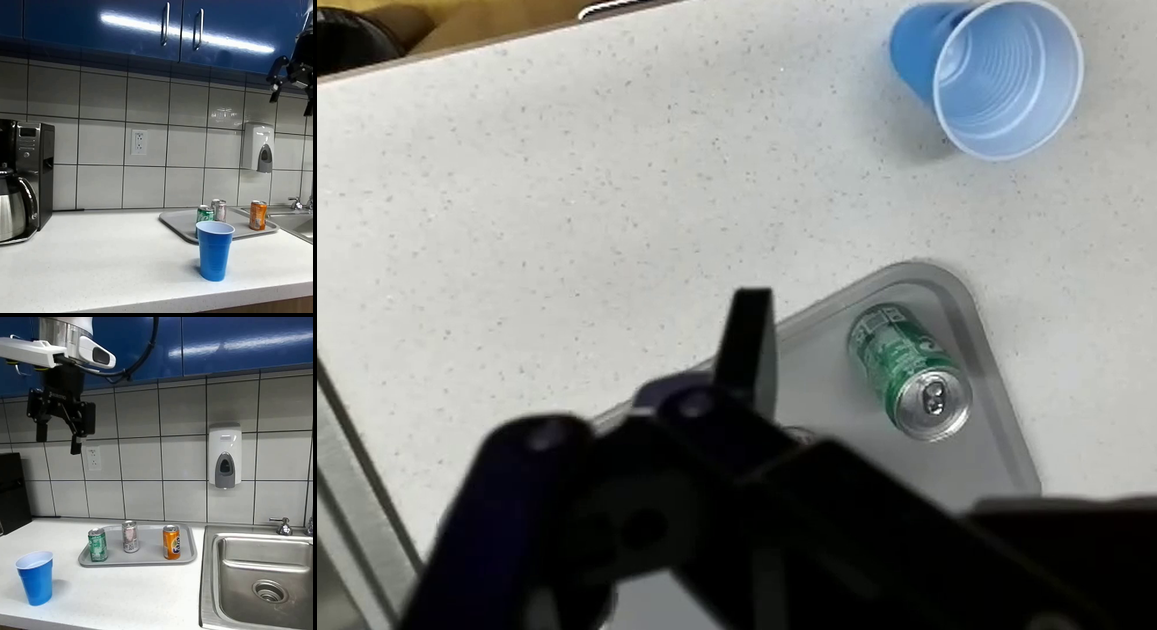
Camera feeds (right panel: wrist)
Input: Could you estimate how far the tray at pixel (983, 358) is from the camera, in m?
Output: I'd estimate 0.662 meters.
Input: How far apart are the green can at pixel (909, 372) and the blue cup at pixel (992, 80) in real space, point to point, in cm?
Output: It's about 19.4 centimeters.
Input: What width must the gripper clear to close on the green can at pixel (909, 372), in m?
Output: Around 0.054 meters across.
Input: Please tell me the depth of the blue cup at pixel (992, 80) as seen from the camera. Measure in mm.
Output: I'd estimate 545 millimeters.
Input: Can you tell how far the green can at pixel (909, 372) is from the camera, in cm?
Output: It's 53.3 centimeters away.
